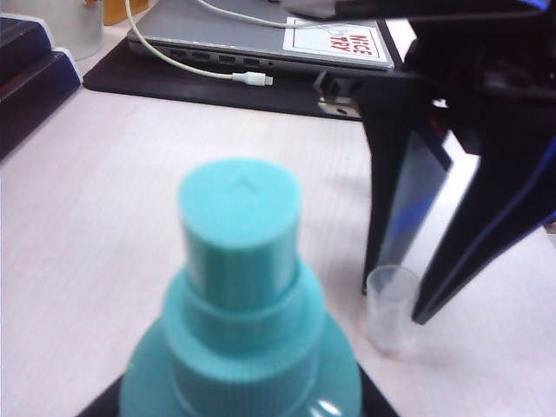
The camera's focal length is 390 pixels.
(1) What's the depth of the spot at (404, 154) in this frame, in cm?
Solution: It's about 14.7 cm away.
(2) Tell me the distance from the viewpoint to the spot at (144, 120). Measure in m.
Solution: It's about 0.270 m away.
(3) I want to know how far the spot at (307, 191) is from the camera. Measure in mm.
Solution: Roughly 226 mm from the viewpoint.
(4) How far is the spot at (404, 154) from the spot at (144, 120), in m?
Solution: ~0.191 m
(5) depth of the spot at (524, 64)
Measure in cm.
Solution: Somewhere near 11.7 cm.
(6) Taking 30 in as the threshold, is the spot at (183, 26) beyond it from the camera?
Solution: Nope.
